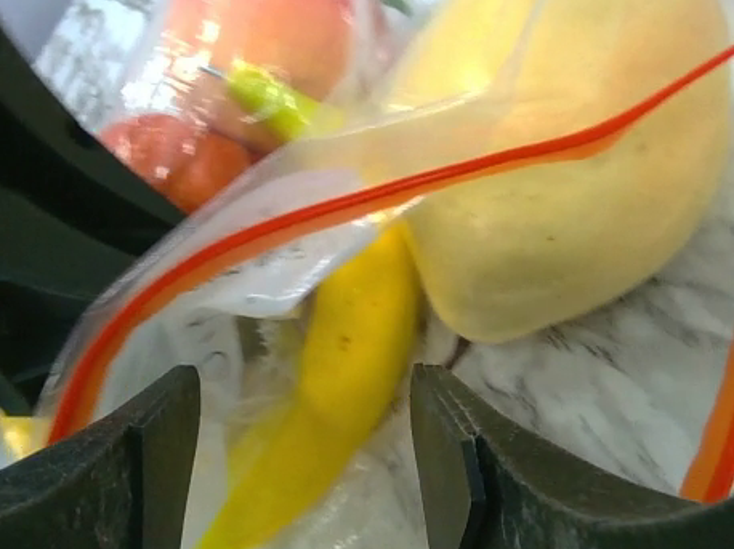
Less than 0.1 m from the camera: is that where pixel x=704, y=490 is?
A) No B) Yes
A
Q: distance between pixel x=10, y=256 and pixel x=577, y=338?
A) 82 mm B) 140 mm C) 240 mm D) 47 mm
B
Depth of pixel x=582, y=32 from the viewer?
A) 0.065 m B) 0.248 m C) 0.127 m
C
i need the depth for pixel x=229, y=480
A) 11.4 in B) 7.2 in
B
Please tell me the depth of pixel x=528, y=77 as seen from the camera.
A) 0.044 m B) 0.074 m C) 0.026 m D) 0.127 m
D
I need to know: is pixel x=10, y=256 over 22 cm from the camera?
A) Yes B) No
B
